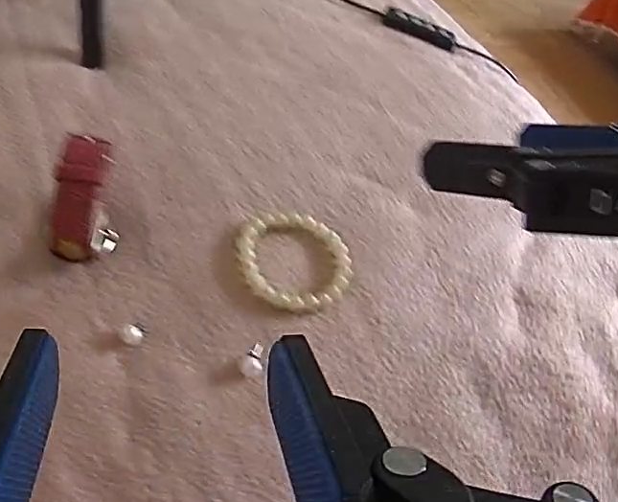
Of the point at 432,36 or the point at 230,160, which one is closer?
the point at 230,160

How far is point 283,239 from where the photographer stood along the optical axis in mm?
308

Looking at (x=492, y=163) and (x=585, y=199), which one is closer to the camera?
(x=585, y=199)

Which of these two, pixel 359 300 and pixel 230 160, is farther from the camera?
pixel 230 160

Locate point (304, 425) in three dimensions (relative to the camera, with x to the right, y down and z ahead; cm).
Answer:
(0.0, 2.8, 9.3)

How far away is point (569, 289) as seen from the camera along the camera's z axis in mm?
367

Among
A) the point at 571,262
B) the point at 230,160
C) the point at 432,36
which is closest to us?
the point at 230,160

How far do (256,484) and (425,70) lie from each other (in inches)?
13.91

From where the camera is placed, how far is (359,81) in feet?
1.381

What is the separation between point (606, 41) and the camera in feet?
5.000

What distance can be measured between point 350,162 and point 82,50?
0.618ft

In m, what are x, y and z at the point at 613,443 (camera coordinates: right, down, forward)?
(0.186, 0.113, 0.304)

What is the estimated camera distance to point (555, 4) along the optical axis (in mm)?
1725

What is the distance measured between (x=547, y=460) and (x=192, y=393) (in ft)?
0.626

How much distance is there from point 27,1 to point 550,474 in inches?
17.96

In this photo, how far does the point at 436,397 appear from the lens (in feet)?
0.931

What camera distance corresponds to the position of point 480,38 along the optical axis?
4.404 feet

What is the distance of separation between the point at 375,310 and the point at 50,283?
0.522ft

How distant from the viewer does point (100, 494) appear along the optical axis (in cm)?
20.2

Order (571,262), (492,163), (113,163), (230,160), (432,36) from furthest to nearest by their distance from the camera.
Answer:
(432,36)
(571,262)
(230,160)
(113,163)
(492,163)

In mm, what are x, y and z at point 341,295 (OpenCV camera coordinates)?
(17, 22, 299)

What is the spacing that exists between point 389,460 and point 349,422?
0.038 feet

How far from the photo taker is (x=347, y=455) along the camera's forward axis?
8.5 centimetres
